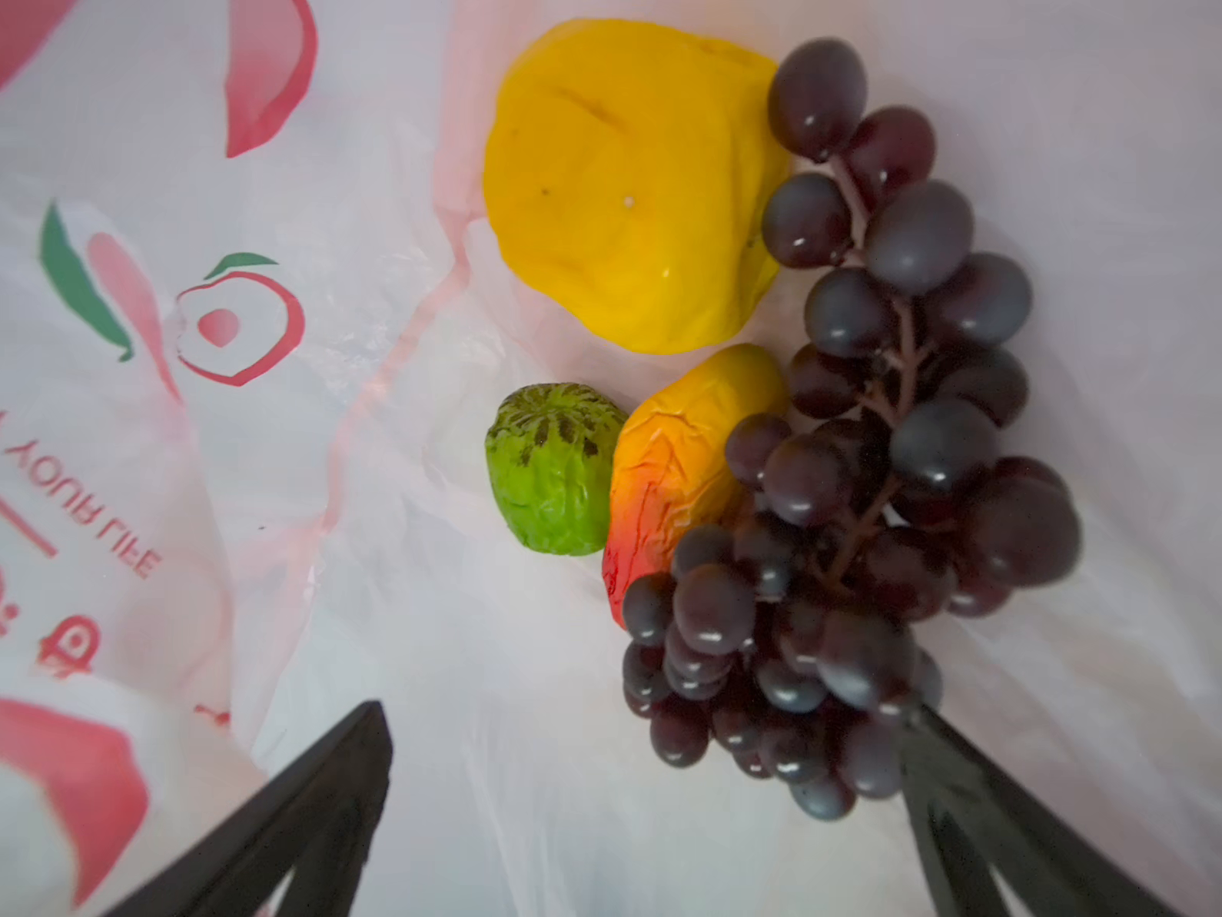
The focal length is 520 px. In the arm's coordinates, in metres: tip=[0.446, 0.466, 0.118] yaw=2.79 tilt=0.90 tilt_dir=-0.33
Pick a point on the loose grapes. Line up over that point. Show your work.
Loose grapes: at (901, 479)
Going straight down, the gripper lands at: (778, 611)
Gap right in the image: about 0.010 m
Gap up in the image: about 0.030 m
Image right, in the arm's axes = (cos(yaw), sin(yaw)) = (cos(2.79), sin(2.79)) = (-0.939, 0.344)
Image up, in the arm's axes = (-sin(yaw), cos(yaw)) = (-0.344, -0.939)
Move = gap right * image right + gap up * image up = 0.010 * (-0.939, 0.344) + 0.030 * (-0.344, -0.939) = (-0.020, -0.025) m
Goal = tip + move = (0.446, 0.466) + (-0.020, -0.025) = (0.426, 0.441) m
Distance to move = sqrt((-0.020)^2 + (-0.025)^2) = 0.032 m
Lined up before the move (within 0.02 m)? 0.032 >= 0.02, so no
